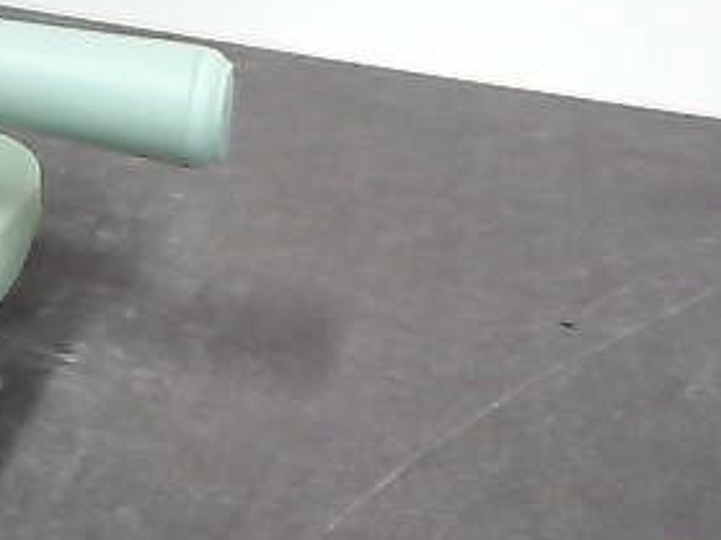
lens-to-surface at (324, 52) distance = 28.6 inches
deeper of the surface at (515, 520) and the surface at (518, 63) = the surface at (518, 63)
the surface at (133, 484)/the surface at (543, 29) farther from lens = the surface at (543, 29)
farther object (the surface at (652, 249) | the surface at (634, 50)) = the surface at (634, 50)
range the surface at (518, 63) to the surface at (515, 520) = 16.7 inches
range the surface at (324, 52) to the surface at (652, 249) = 10.7 inches
